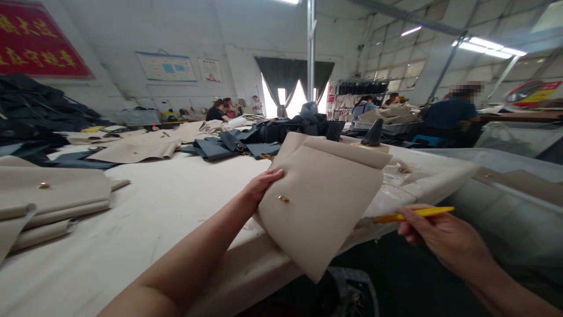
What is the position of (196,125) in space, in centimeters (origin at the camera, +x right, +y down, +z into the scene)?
(-87.3, -46.0, 139.6)

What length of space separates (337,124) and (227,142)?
722 millimetres

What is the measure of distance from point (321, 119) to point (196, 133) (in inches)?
40.26

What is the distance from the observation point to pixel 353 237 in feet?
1.030

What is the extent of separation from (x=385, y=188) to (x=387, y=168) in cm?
12.8

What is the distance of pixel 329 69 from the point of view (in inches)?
315.13

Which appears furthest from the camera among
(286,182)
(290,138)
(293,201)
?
(290,138)

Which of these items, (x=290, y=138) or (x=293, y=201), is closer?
(x=293, y=201)

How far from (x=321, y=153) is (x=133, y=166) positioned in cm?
97.6

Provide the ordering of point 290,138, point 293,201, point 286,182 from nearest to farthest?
point 293,201, point 286,182, point 290,138

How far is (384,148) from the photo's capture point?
569mm

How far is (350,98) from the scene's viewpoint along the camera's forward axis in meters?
5.354

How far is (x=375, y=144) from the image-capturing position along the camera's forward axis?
564 millimetres

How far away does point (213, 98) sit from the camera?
575.2cm

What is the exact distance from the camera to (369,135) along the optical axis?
1.859 feet

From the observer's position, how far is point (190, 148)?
34.28 inches

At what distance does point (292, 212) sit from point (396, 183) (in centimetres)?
42.3

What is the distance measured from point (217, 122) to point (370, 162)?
2304mm

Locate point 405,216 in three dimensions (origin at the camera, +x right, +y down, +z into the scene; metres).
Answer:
(0.182, 0.114, 0.211)

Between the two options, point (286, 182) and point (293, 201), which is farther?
point (286, 182)

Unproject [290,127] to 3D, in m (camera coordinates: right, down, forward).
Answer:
(0.040, -0.260, 0.848)

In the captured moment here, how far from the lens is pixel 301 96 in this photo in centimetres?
695.5
